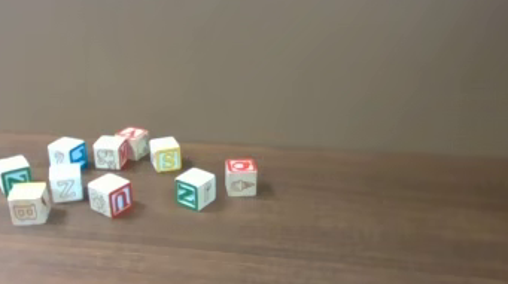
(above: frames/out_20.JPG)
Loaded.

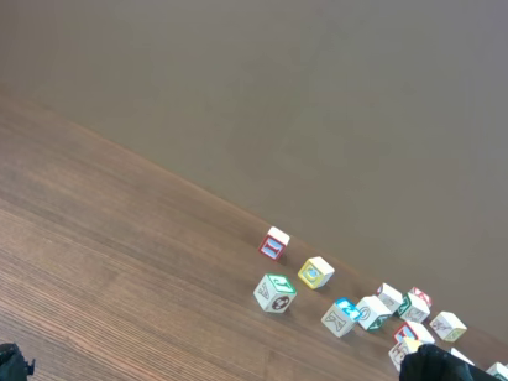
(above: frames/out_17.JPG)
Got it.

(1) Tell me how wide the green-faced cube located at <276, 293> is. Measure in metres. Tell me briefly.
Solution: About 0.040 meters.
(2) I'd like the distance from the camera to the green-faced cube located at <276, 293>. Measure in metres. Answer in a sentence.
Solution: I'd estimate 0.426 meters.
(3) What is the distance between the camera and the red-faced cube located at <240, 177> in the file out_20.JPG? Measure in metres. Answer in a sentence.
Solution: That's 0.506 meters.
